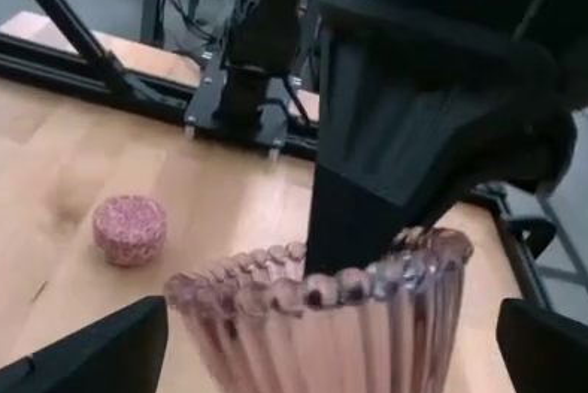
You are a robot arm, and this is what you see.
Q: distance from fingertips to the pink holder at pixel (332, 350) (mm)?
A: approx. 25mm
